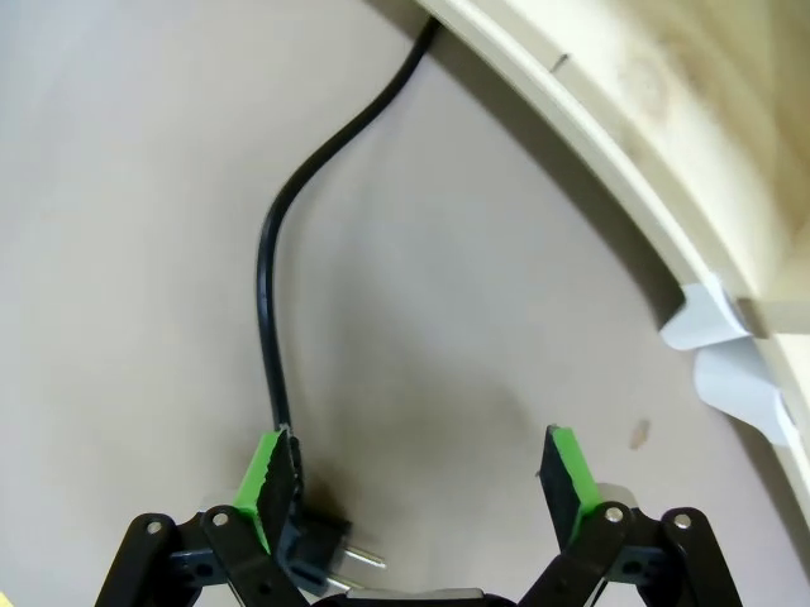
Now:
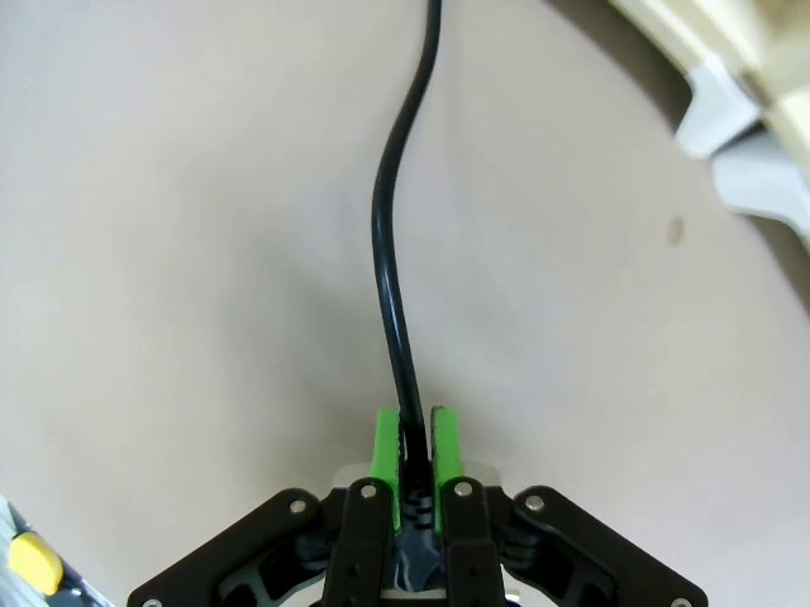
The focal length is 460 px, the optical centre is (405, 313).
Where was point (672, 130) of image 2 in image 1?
[658, 326]
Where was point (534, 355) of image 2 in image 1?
[472, 547]
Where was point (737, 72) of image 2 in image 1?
[733, 296]
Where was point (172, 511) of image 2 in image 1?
out of view
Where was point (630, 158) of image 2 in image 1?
[605, 360]
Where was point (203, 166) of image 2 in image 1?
[171, 339]
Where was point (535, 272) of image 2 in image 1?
[484, 476]
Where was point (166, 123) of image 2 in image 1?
[138, 284]
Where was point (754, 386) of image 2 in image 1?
hidden
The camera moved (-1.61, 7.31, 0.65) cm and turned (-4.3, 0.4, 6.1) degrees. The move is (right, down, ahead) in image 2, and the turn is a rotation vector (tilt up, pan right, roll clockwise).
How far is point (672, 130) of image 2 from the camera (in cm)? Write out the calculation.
Same point in image 1: (658, 326)
Lens distortion: too large to triangulate
Estimated depth ≈ 20.1 cm
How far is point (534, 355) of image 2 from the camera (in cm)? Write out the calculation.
Same point in image 1: (472, 547)
Lens distortion: too large to triangulate
Estimated depth ≈ 19.9 cm
